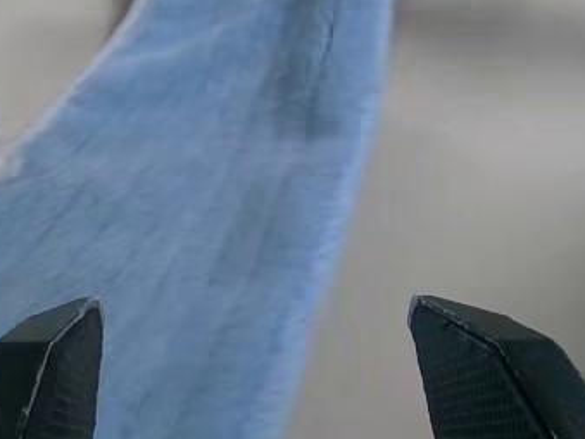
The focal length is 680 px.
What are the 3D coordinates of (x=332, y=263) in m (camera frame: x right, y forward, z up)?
(0.010, 0.189, -0.012)

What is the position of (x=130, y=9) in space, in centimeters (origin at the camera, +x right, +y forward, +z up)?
(-7.1, 29.5, 9.1)

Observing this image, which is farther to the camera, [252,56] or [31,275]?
[252,56]

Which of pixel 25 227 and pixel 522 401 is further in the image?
pixel 25 227

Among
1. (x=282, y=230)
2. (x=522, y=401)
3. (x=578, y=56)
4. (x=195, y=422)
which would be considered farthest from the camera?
(x=578, y=56)

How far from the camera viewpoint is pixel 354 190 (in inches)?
8.46

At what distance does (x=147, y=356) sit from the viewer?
0.151m

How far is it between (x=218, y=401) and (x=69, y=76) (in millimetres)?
152

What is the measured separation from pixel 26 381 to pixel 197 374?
0.084 meters

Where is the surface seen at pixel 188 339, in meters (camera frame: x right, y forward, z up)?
(-0.024, 0.157, -0.028)

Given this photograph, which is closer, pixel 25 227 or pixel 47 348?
pixel 47 348

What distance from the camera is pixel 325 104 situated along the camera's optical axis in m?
0.235

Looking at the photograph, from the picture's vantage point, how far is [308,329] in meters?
0.168

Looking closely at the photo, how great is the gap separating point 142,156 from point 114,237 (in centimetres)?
3.8

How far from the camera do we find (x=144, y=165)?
8.14 inches

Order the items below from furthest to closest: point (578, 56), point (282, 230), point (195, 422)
point (578, 56) > point (282, 230) > point (195, 422)

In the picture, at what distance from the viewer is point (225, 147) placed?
0.218 meters

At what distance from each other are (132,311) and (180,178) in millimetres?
55

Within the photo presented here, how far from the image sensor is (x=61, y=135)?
0.213 meters

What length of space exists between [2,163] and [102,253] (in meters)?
0.051

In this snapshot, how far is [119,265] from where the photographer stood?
0.173 m

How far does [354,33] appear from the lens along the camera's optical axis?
0.831 feet

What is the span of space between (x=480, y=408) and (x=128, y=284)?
4.23 inches
